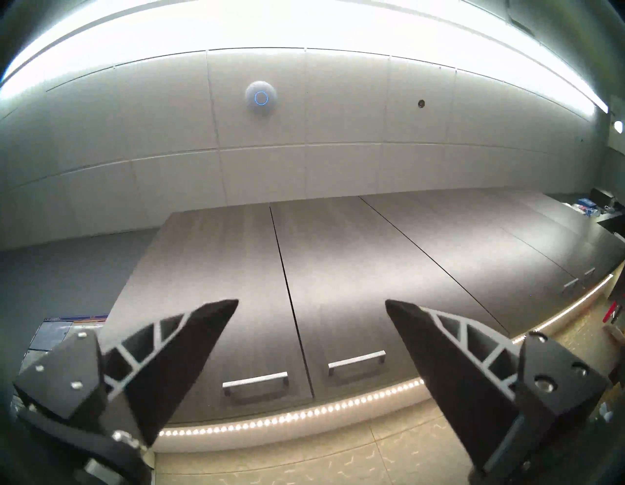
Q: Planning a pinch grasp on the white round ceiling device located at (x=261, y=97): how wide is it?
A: 21.1 cm
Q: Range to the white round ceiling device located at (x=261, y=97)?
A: 147.1 cm
